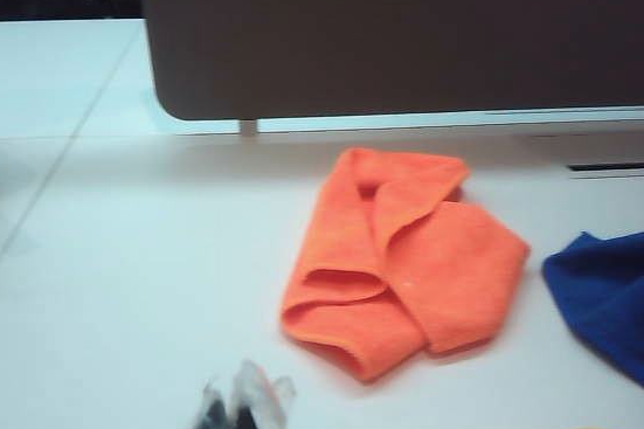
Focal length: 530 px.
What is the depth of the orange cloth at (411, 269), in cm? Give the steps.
Real size ≈ 14.5 cm
Edges: (308, 232), (508, 304)
Size in the image = sqrt((508 - 308)^2 + (304 - 232)^2) = 213 px
Distance from the camera = focal length * real size / size in the image = 530 * 14.5 / 213 = 36.1 cm
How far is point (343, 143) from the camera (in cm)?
59.9
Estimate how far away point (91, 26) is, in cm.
114.7
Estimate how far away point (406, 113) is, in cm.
62.4
